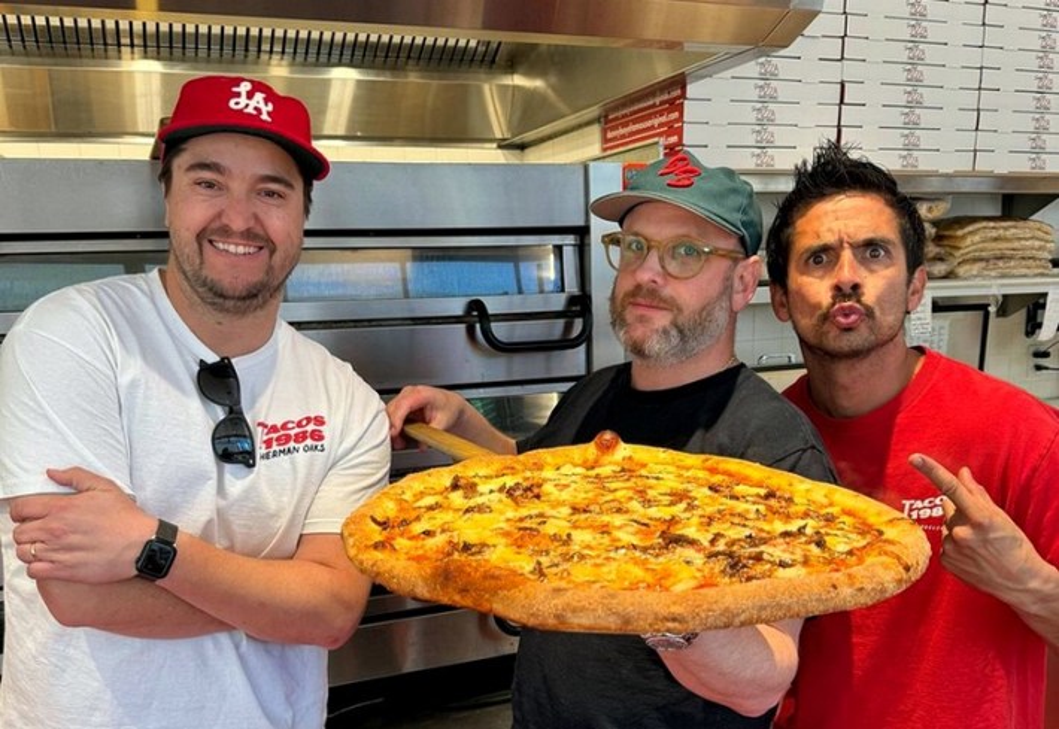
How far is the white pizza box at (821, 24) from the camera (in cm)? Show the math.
Opposite edges: (803, 31), (844, 33)
Physical span: about 13.7 cm
Span in the image = sqrt((844 - 803)^2 + (33 - 31)^2) = 41 px
Focal length: about 790 px
Distance from the camera = focal length * physical span / span in the image = 790 * 13.7 / 41 = 264.0 cm
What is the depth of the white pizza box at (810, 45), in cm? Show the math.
Opposite edges: (771, 54), (839, 58)
Physical span: about 23.1 cm
Span in the image = sqrt((839 - 771)^2 + (58 - 54)^2) = 68 px
Distance from the camera = focal length * physical span / span in the image = 790 * 23.1 / 68 = 268.4 cm
